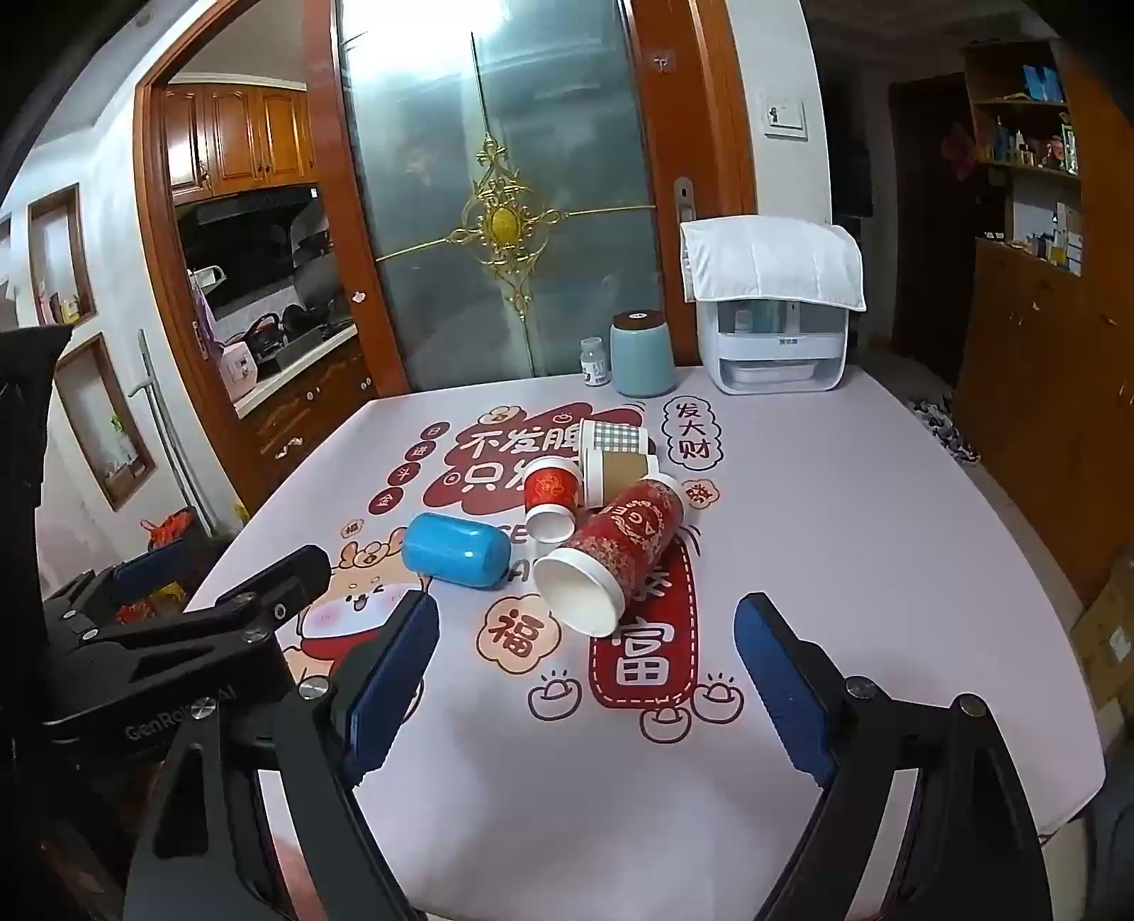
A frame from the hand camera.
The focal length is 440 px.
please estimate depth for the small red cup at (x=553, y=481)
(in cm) 48.3 centimeters
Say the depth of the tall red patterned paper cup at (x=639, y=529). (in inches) 15.3 inches
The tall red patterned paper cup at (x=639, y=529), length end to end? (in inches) 6.6 inches
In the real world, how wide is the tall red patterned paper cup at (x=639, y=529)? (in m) 0.074 meters
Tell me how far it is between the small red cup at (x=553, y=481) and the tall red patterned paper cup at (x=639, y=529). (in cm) 13.4 centimeters
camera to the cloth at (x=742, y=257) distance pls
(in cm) 56.8 centimeters
